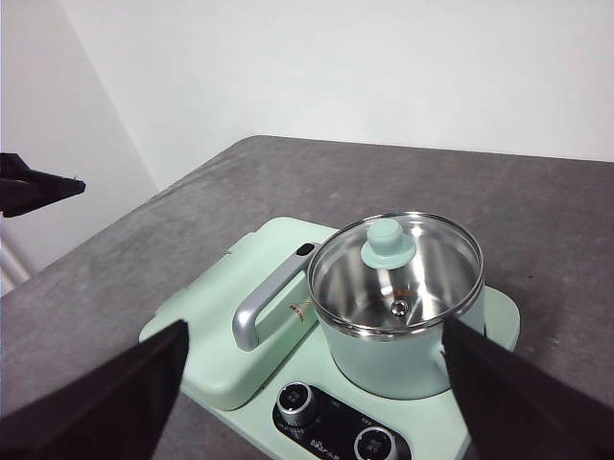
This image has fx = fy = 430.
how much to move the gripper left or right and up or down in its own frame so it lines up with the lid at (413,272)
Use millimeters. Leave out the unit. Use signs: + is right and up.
[93, -117]
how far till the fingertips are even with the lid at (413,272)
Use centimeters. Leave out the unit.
26.5
